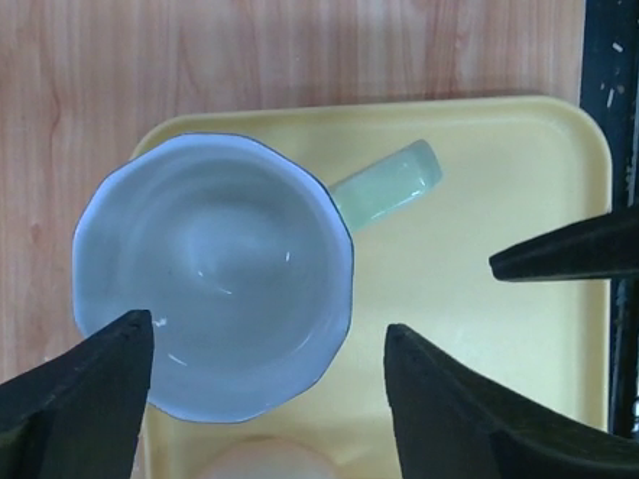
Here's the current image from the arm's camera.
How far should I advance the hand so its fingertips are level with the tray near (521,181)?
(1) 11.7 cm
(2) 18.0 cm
(1) 11.7 cm
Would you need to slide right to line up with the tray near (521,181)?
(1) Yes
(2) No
(1) Yes
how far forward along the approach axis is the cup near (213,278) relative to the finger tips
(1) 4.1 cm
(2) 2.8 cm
(1) 4.1 cm
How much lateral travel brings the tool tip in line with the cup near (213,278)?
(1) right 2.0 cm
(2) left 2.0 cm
(2) left 2.0 cm
